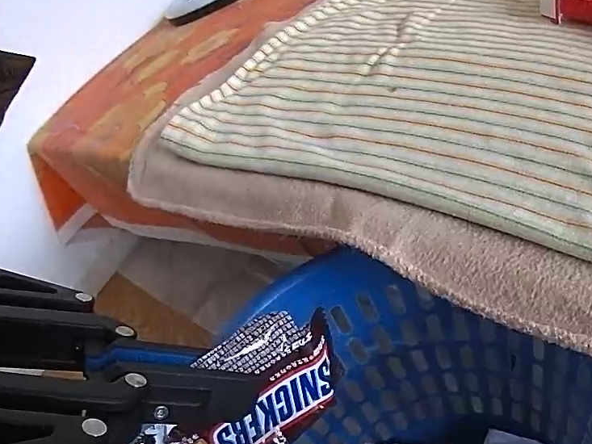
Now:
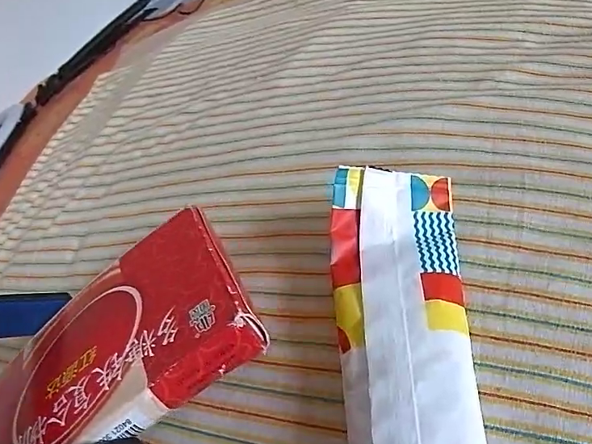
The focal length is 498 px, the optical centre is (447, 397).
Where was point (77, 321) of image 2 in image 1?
moved
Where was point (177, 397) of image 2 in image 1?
moved
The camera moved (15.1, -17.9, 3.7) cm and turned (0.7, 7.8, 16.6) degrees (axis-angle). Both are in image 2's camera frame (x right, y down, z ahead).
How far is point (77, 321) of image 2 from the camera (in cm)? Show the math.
Match in image 1: it moved, so can't triangulate
Depth by eye ≈ 14.6 cm
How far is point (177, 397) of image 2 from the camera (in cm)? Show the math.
Match in image 1: it moved, so can't triangulate
Depth by eye ≈ 13.7 cm
